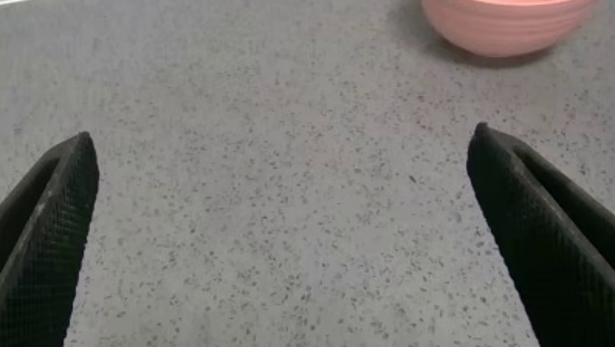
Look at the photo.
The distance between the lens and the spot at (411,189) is 0.35 metres.
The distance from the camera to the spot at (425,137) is 0.39 metres.
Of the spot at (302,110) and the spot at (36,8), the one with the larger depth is the spot at (36,8).
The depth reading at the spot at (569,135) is 0.39 metres.
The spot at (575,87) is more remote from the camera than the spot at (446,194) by 0.07 metres.
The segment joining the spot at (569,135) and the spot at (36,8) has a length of 0.58 metres.
